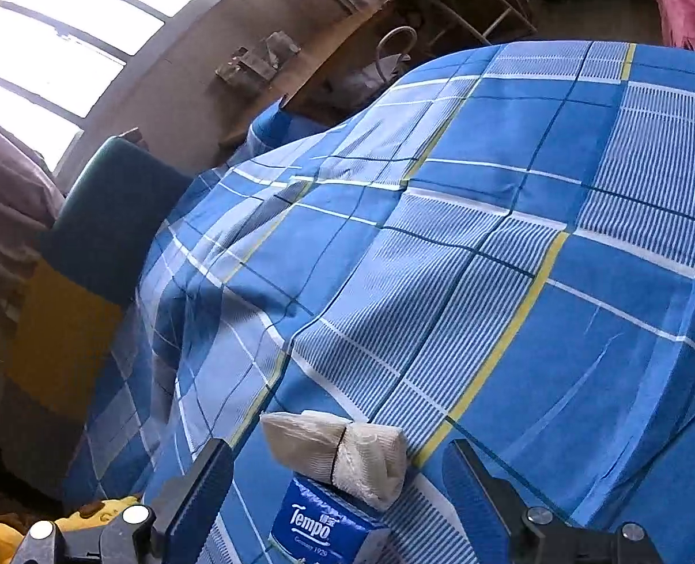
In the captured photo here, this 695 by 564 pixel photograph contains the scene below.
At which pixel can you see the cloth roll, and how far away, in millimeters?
[339,451], 194 millimeters

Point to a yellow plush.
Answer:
(96, 517)

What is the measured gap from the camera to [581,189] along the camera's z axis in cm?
19.1

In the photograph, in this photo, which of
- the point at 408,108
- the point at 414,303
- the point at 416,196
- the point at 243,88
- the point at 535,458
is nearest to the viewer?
the point at 535,458

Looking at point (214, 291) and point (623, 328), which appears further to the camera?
point (214, 291)

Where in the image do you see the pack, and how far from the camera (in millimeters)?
[328,538], 160 millimeters

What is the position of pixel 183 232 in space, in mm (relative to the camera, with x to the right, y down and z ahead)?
(-292, -99, 589)

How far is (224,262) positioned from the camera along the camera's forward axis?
432 mm

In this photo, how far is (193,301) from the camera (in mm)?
449

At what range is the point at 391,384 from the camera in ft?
0.730

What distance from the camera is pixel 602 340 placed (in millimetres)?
144

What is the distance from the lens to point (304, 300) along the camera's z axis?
1.090 ft

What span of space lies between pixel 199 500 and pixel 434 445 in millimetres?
143

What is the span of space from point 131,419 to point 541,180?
74.0 cm

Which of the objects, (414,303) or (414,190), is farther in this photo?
(414,190)

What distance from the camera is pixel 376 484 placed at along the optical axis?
0.167 meters

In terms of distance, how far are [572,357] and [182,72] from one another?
1344 millimetres

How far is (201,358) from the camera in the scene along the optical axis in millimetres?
432

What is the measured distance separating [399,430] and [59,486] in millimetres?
1235

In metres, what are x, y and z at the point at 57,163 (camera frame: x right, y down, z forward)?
(-0.966, -0.467, 0.865)
